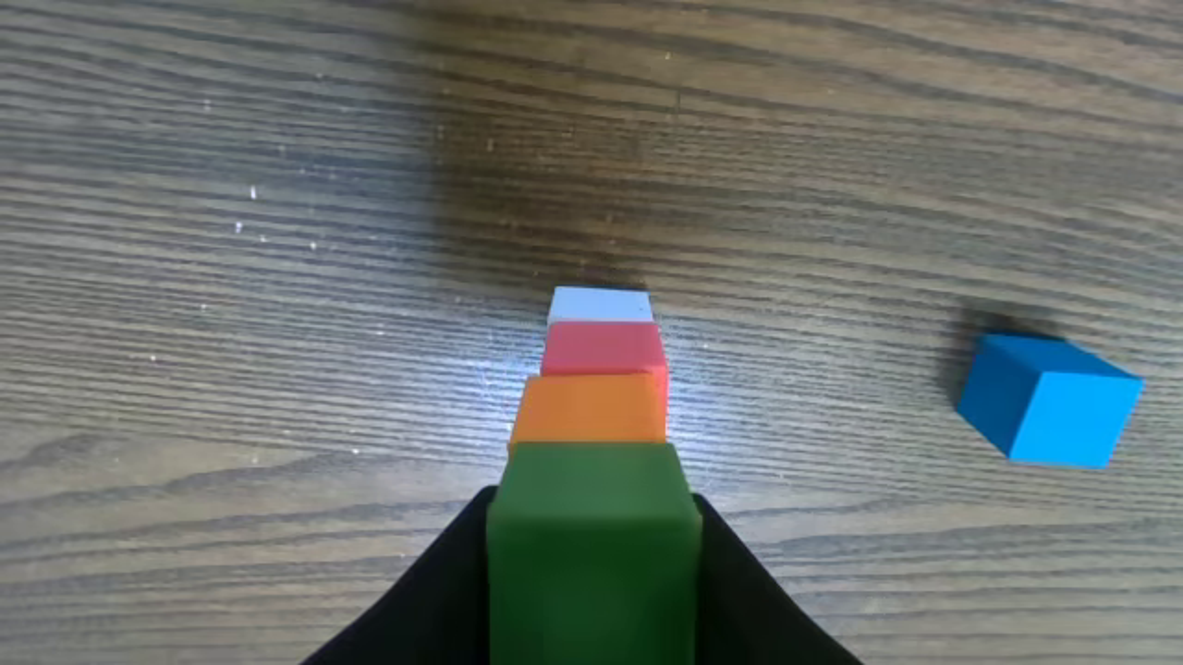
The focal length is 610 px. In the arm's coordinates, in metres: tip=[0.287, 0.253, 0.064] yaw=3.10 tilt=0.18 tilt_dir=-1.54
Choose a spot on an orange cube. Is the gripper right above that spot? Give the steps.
Orange cube: pixel (590, 411)
Where the gripper would land: (590, 524)
Gap right in the image ≈ -0.002 m
Gap up in the image ≈ 0.015 m
Image right, in the arm's axes = (cos(yaw), sin(yaw)) = (cos(3.10), sin(3.10)) = (-0.999, 0.042)
Image up, in the arm's axes = (-sin(yaw), cos(yaw)) = (-0.042, -0.999)
Move = gap right * image right + gap up * image up = -0.002 * (-0.999, 0.042) + 0.015 * (-0.042, -0.999) = (0.001, -0.015) m
Target = tip + move = (0.287, 0.253) + (0.001, -0.015) = (0.288, 0.238) m
Length of the move = sqrt(0.001^2 + (-0.015)^2) = 0.015 m
Lined up (within 0.02 m)? 0.015 < 0.02, so yes
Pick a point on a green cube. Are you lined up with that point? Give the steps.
Green cube: pixel (592, 527)
Where the gripper would land: (590, 524)
Gap right in the image ≈ -0.001 m
Gap up in the image ≈ 0.013 m
Image right, in the arm's axes = (cos(yaw), sin(yaw)) = (cos(3.10), sin(3.10)) = (-0.999, 0.042)
Image up, in the arm's axes = (-sin(yaw), cos(yaw)) = (-0.042, -0.999)
Move = gap right * image right + gap up * image up = -0.001 * (-0.999, 0.042) + 0.013 * (-0.042, -0.999) = (0.000, -0.013) m
Target = tip + move = (0.287, 0.253) + (0.000, -0.013) = (0.287, 0.240) m
Length of the move = sqrt(0.000^2 + (-0.013)^2) = 0.013 m
Lined up (within 0.02 m)? 0.013 < 0.02, so yes
